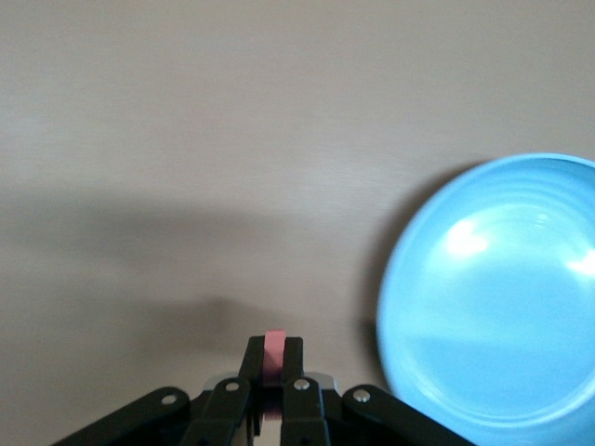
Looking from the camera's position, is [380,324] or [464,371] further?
[464,371]

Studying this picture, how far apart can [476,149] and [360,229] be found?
0.093 metres

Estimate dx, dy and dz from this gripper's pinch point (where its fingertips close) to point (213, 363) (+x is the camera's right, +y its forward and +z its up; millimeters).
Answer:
(-43, 62, -28)

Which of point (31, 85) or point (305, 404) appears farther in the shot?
point (31, 85)

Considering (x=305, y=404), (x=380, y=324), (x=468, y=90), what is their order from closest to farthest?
(x=305, y=404)
(x=380, y=324)
(x=468, y=90)

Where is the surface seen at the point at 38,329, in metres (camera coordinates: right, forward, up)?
(-0.159, 0.216, -0.064)

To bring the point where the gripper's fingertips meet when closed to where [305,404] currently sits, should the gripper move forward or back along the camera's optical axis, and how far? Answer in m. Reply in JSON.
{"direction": "back", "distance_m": 0.061}

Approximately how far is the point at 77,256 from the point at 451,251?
23.2 centimetres

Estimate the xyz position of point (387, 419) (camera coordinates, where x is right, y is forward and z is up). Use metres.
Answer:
(0.024, 0.098, -0.053)

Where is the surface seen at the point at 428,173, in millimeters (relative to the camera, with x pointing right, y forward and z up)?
(83, 231, 33)

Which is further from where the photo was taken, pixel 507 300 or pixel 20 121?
pixel 507 300

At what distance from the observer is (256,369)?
0.429 ft

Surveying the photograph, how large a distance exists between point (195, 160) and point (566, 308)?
0.854 ft

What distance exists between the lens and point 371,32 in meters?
0.225

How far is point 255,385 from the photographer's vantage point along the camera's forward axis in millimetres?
124

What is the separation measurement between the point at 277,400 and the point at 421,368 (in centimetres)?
13.3

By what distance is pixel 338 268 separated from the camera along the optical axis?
0.229 metres

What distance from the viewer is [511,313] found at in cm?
23.5

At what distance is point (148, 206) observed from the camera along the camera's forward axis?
219 mm

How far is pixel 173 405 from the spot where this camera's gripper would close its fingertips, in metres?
0.064

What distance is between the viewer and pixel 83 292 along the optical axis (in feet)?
0.714

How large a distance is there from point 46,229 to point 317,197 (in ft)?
0.541

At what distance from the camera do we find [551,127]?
23.6 cm

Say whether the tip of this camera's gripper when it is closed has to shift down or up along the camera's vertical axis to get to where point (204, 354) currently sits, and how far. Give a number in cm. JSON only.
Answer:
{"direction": "down", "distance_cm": 2.2}

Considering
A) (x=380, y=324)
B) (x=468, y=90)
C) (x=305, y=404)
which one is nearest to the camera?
(x=305, y=404)

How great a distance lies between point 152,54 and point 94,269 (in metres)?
0.135

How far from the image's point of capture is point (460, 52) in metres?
0.230
